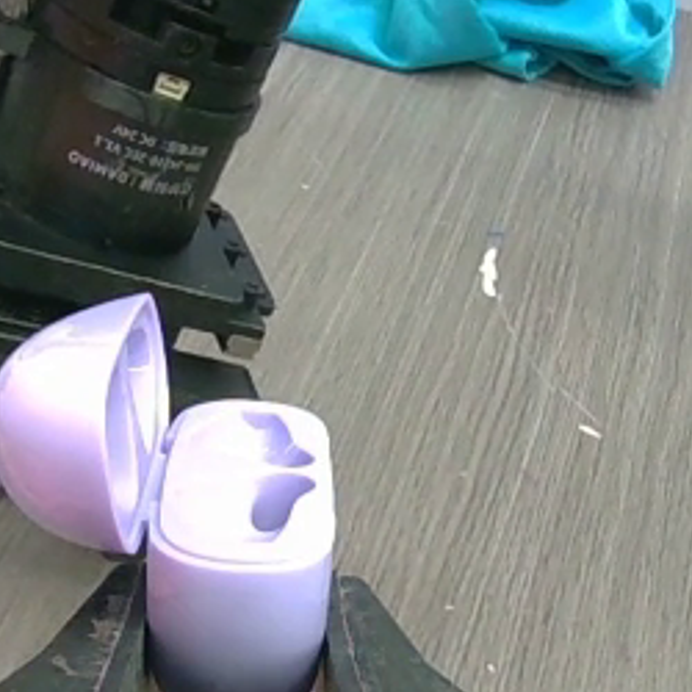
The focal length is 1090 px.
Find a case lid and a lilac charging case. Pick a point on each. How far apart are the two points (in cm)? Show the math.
Case lid: pixel (81, 397), depth: about 11.0 cm
Lilac charging case: pixel (222, 491), depth: about 12.2 cm
Offset in the image plane: about 1.7 cm
Depth offset = 12.2 - 11.0 = 1.2 cm
Distance = sqrt(offset in the image plane^2 + depth offset^2) = sqrt(1.7^2 + 1.2^2) = 2.1 cm
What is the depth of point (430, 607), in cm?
33.9
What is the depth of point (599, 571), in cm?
35.1
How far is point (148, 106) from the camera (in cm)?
22.7
